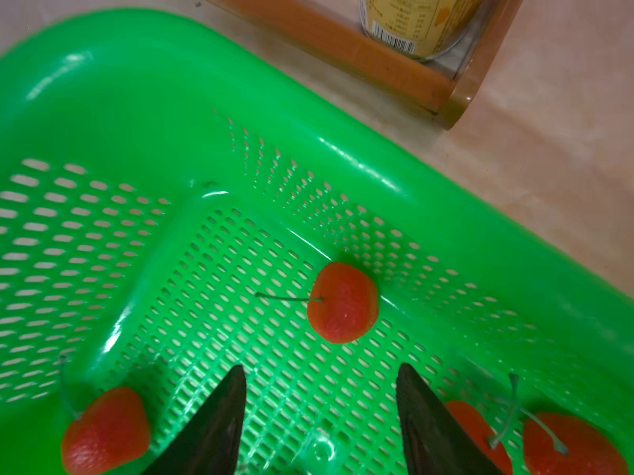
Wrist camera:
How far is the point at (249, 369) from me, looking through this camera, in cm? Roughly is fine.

17 centimetres

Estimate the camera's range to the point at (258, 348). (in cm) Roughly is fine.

17 centimetres

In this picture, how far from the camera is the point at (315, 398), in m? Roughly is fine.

0.17 metres

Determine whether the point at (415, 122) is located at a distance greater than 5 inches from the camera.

yep

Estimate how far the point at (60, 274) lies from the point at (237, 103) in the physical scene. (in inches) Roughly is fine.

5 inches

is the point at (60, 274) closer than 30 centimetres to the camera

yep

